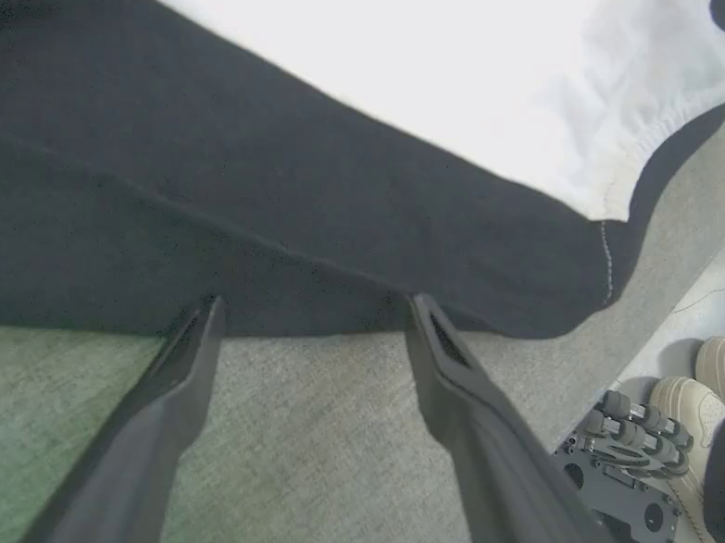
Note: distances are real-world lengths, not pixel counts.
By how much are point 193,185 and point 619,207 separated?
0.482 feet

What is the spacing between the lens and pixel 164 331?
0.093 meters

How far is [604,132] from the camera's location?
0.172 m

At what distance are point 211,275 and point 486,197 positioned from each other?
0.287 feet

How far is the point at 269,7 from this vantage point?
0.112m

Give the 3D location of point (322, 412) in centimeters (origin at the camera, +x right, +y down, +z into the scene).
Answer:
(-1.0, 3.6, 11.5)

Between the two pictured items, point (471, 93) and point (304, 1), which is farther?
point (471, 93)

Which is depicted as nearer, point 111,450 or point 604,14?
point 111,450

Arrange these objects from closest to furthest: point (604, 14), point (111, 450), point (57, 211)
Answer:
point (111, 450)
point (57, 211)
point (604, 14)

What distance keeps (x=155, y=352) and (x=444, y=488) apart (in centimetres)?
9.3

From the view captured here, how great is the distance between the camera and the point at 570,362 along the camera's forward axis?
0.163 meters

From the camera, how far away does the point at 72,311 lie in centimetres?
8.3

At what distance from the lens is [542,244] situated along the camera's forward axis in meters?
0.153

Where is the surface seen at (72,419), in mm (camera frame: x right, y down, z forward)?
(-57, 29, 81)

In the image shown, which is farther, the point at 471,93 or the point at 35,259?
the point at 471,93

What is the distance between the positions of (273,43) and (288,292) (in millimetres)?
63

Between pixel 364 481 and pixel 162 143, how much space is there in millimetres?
99

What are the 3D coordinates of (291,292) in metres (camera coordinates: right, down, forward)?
(-0.017, 0.005, 0.109)

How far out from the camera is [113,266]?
0.087 metres

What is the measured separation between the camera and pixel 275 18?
0.113m

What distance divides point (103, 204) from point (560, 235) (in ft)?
0.446

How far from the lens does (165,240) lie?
0.093 m

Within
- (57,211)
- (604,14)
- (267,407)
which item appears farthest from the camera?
(604,14)
